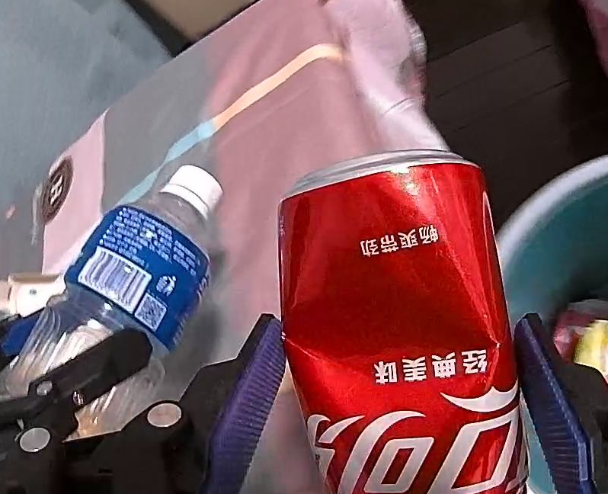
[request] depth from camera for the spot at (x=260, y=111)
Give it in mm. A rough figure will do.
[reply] 339 millimetres
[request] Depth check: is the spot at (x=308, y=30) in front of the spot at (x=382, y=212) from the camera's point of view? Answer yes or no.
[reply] no
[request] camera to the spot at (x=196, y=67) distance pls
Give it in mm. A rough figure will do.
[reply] 419 millimetres
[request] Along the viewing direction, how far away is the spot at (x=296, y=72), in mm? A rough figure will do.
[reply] 334 millimetres
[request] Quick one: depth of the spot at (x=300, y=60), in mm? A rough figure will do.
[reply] 336 millimetres
